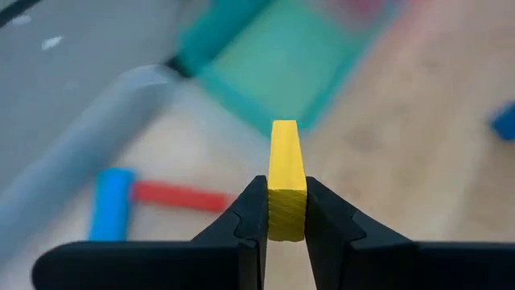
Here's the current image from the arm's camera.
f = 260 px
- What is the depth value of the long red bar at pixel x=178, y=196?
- about 224mm
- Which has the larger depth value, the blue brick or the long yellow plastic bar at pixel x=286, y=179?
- the blue brick
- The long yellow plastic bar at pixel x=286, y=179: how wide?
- about 14mm
